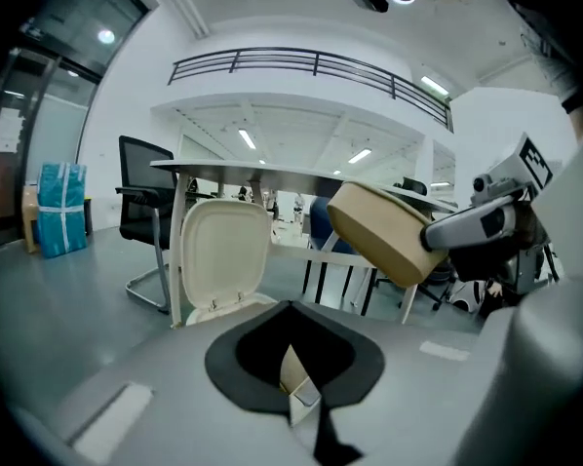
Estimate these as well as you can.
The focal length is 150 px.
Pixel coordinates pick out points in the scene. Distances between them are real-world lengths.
Input: Quick check: how far is point column 158, row 257 from point column 403, row 207? No need to be exact. Reply in plain English.
Output: roughly 0.82 meters
Input: camera to point column 174, row 189 distance pls
No need to be exact. Reply in plain English.
Output: It's roughly 0.89 meters from the lens.
Input: Report the depth value at point column 235, row 270. No need to be exact. Reply in plain English.
Output: It's about 0.32 meters away.
